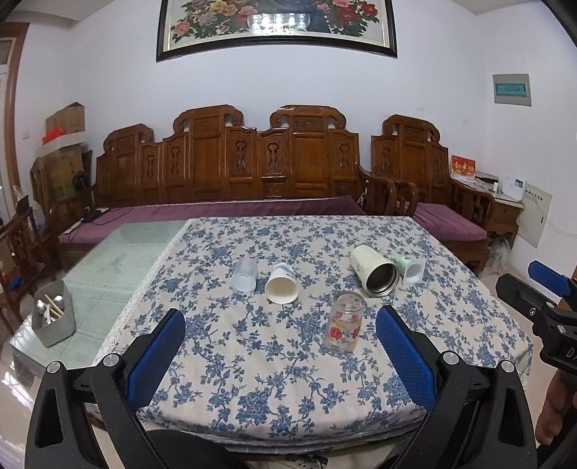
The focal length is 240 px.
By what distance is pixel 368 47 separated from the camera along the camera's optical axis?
1258 mm

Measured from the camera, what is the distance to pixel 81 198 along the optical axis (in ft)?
4.25

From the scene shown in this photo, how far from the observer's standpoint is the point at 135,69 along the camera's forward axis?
1241mm

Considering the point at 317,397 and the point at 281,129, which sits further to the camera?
the point at 281,129

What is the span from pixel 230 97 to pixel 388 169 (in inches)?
48.51

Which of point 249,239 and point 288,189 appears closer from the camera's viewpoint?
point 249,239

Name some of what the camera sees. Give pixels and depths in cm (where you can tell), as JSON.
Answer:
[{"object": "white paper cup", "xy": [281, 288], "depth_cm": 49.2}, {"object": "frosted cup", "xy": [244, 275], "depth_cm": 52.5}, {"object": "small white-green cup", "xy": [412, 270], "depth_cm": 54.9}, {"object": "cream steel-lined tumbler", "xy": [374, 271]}, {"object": "blue floral cloth", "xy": [281, 374], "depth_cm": 34.0}, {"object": "bare glass tabletop", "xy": [116, 266]}]

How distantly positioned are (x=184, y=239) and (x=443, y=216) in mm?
1449

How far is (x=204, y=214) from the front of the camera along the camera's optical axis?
1329 millimetres

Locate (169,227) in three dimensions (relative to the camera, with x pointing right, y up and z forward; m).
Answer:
(-0.482, 0.029, 0.873)

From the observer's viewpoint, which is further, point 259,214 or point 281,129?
point 281,129

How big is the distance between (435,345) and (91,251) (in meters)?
1.14

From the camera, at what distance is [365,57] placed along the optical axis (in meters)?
1.31

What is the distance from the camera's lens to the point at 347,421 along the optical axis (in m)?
0.26

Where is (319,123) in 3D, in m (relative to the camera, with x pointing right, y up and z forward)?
(0.213, 0.760, 1.483)

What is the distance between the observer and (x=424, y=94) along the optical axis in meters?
1.40

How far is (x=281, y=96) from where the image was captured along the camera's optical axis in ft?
4.70

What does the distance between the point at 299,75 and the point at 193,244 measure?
53.37 inches
